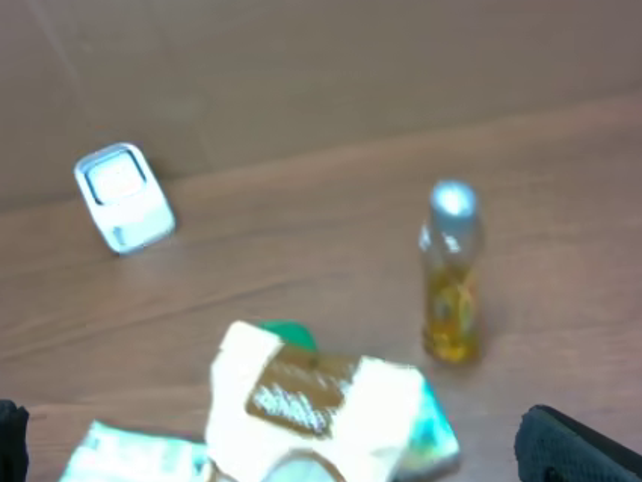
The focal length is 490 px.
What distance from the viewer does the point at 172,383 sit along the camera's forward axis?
0.464 m

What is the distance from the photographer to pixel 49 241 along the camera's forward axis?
0.679 meters

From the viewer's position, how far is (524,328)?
449mm

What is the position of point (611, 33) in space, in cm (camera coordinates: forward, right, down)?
(64.3, 36.2, -25.9)

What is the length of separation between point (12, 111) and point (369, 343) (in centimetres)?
59.4

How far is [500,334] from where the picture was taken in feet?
1.468

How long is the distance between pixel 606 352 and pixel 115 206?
543mm

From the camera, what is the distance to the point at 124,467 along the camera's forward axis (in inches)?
15.97

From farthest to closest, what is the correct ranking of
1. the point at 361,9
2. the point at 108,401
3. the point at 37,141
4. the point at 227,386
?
the point at 37,141, the point at 361,9, the point at 108,401, the point at 227,386

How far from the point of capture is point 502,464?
36.4 centimetres

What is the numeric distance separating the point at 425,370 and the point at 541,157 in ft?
1.123

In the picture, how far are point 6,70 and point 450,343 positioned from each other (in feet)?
2.131

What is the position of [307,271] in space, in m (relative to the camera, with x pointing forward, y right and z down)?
(0.548, -0.016, 0.034)

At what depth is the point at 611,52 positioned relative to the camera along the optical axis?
0.658 m

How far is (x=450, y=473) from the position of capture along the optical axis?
1.197 feet

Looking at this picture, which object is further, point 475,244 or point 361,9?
point 361,9

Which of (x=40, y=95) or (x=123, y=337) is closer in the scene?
(x=123, y=337)

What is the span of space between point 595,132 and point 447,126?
0.600ft

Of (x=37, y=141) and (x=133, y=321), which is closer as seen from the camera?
(x=133, y=321)

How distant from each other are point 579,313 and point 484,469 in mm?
174

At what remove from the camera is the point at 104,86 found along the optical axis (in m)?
0.648

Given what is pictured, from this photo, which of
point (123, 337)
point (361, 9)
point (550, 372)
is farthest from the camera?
point (361, 9)

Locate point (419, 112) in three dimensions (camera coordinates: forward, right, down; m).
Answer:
(0.698, 0.135, -0.179)
